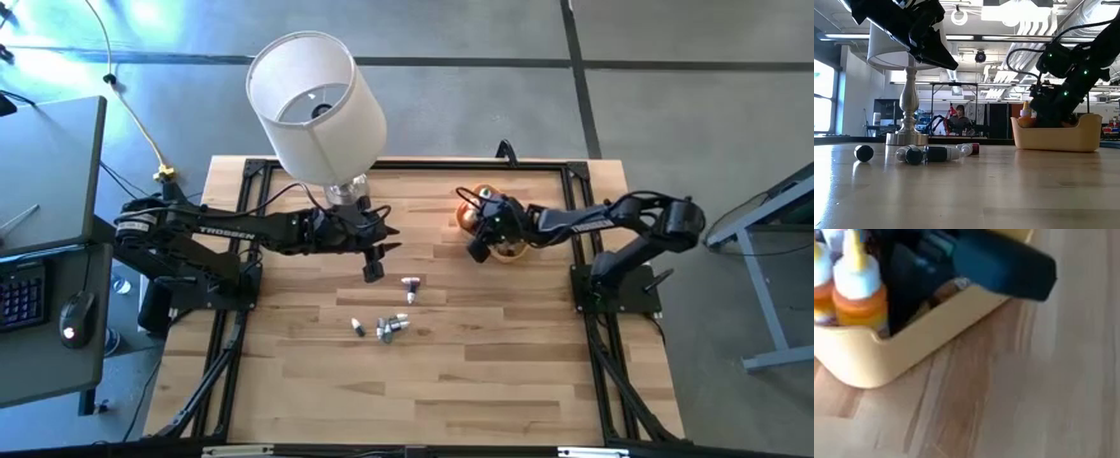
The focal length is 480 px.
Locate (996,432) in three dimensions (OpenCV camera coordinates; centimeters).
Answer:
(1.9, 6.0, 32.2)

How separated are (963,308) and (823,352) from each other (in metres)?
0.11

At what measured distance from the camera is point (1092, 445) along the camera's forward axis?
0.31 meters

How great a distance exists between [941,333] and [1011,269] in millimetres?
104

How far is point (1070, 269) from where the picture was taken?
436 mm

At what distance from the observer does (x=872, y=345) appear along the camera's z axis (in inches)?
12.10

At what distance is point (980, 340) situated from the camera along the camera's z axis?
0.38m

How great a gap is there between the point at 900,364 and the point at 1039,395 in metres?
0.10

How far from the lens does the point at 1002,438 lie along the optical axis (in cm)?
31.9

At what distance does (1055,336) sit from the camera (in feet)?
1.25

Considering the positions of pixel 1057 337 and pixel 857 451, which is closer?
pixel 857 451

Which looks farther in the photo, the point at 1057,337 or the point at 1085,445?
the point at 1057,337

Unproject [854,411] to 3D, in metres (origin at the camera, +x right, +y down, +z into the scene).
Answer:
(-0.082, 0.049, 0.341)

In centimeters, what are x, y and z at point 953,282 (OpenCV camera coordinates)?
(-1.1, -4.3, 35.4)

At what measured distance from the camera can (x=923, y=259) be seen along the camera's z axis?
316 millimetres

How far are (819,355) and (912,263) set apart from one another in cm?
9.5

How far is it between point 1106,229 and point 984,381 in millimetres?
212

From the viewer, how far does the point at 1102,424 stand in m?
0.32

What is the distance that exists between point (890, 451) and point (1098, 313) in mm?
198

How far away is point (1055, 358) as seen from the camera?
0.36 m
